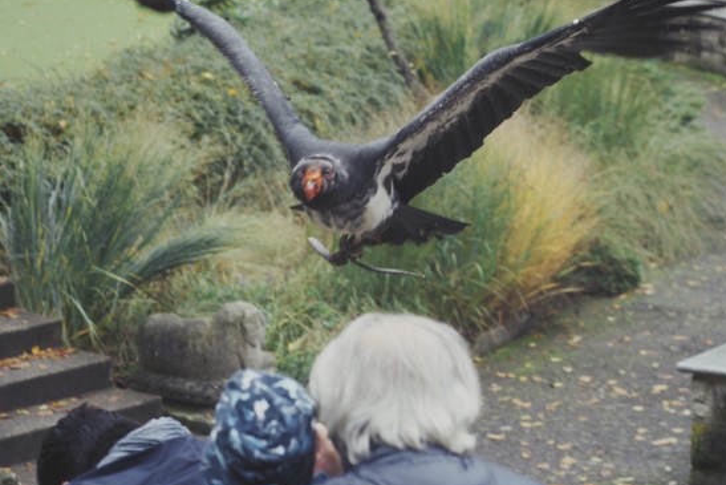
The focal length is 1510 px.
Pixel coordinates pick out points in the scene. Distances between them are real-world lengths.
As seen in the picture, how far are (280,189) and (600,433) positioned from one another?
2.64 metres

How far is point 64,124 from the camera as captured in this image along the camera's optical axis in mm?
7871

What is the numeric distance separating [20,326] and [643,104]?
510 centimetres

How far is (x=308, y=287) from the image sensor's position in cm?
780

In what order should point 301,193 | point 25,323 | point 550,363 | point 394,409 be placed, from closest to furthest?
1. point 394,409
2. point 301,193
3. point 25,323
4. point 550,363

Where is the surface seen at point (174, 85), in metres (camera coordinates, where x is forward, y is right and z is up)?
(8.90, -1.10, 0.92)

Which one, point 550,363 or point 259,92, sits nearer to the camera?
point 259,92

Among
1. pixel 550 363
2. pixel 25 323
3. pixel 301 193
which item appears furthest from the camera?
pixel 550 363

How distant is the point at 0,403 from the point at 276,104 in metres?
1.95

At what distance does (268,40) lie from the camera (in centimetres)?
1018

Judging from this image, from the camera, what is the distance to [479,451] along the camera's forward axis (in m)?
6.78

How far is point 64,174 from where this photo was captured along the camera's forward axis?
7316 mm

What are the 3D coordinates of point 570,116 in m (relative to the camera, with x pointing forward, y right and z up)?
(10.06, 1.38, 0.84)

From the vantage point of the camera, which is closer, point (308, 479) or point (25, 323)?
point (308, 479)

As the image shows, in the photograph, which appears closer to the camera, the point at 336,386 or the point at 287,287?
the point at 336,386

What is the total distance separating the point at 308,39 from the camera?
1029 centimetres

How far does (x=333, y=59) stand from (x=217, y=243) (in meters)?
2.90

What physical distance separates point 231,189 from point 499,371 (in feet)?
6.24

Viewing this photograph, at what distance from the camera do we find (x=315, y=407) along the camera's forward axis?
8.22ft

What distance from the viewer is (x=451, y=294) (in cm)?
805

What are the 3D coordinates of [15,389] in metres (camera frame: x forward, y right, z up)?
(6.29, -1.43, -0.60)

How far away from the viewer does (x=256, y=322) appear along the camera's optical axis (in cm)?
672

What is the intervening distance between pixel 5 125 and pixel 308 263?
170 cm
